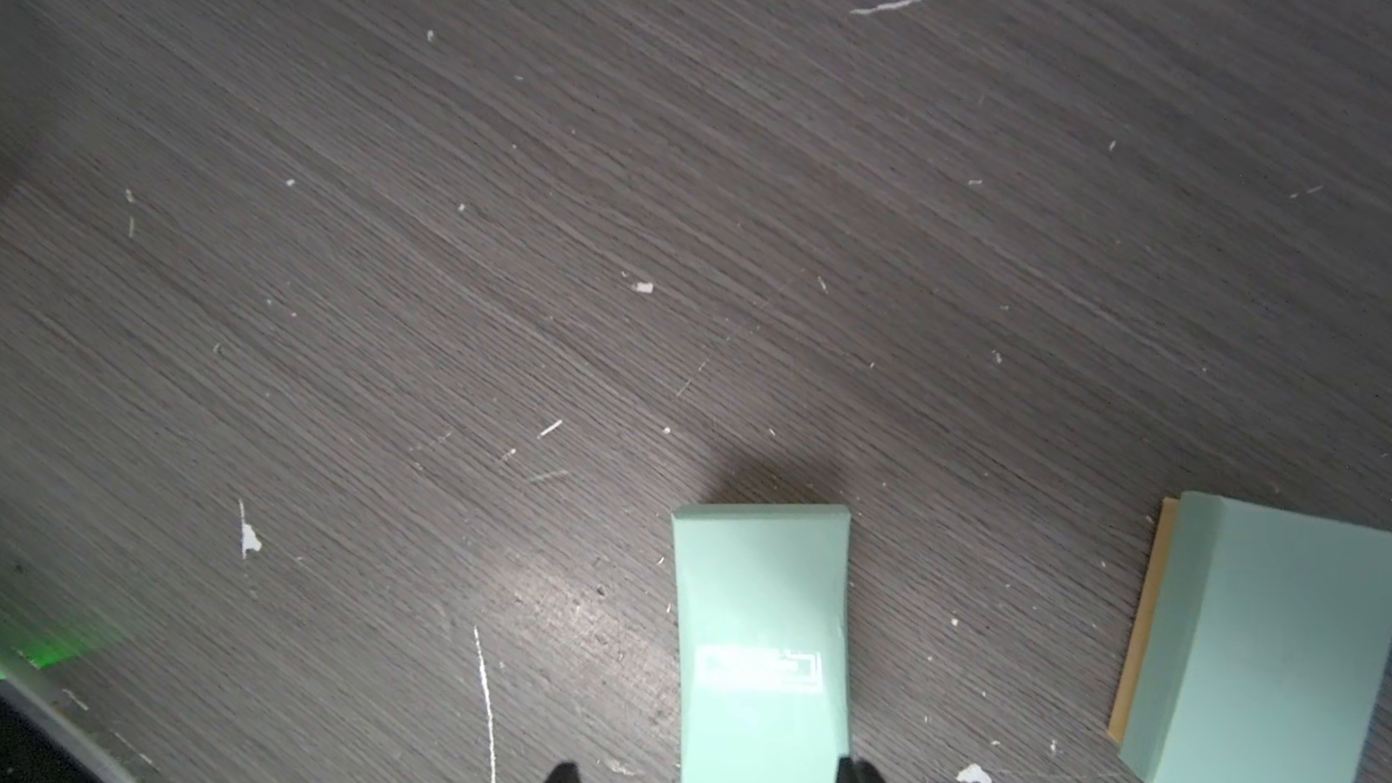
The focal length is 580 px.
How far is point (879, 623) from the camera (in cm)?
20.1
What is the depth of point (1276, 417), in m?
0.183
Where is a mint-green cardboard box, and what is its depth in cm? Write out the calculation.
Location: (761, 556)
Opposite edges: (681, 655), (847, 656)
Size in pixels = sqrt((847 - 681)^2 + (656 - 655)^2) = 166 px
Real size ≈ 4.8 cm
Distance from the camera = focal length * real size / size in pixels = 580 * 4.8 / 166 = 16.8 cm
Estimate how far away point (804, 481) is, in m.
0.203
